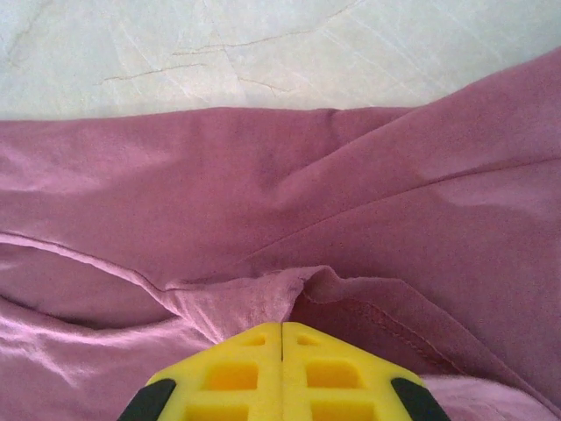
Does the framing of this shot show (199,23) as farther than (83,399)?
No

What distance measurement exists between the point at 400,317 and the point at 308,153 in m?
0.09

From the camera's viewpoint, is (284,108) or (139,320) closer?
(284,108)

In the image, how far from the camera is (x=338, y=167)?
0.15 meters

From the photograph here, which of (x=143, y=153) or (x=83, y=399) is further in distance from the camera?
(x=83, y=399)

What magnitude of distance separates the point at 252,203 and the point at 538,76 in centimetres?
12.4

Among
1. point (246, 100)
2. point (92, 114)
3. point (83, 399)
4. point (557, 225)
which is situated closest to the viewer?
point (557, 225)

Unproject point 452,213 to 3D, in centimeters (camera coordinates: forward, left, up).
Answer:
(14.4, -7.4, -0.1)

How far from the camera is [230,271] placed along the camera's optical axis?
0.588 ft

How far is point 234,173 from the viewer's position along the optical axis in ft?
0.56

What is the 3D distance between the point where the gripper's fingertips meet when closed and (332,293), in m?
0.07

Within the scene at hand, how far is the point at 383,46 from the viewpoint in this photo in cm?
14.7

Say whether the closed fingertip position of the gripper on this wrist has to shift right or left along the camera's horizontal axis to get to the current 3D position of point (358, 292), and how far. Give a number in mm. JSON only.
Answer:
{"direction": "right", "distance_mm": 35}

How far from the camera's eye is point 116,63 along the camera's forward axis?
0.19 metres

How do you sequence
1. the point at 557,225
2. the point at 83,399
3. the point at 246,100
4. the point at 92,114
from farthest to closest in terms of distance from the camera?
the point at 83,399 → the point at 92,114 → the point at 246,100 → the point at 557,225

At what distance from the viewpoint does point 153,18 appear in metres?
0.18

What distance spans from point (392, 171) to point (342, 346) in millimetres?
92

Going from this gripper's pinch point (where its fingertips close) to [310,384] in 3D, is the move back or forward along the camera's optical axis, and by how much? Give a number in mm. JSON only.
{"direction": "back", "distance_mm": 21}

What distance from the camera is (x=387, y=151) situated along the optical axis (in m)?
0.14

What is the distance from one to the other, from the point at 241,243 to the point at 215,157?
0.149 ft

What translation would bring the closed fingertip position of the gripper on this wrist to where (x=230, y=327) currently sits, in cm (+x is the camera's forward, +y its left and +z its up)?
(6.1, 2.2, -1.7)

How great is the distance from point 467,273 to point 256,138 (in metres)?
0.11

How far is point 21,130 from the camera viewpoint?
211 mm

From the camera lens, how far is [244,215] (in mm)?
172

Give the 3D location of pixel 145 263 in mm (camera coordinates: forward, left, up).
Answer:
(195, 75, -29)

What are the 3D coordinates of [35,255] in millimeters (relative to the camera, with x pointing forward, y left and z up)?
(223, 157, -29)

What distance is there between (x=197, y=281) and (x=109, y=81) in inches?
4.82
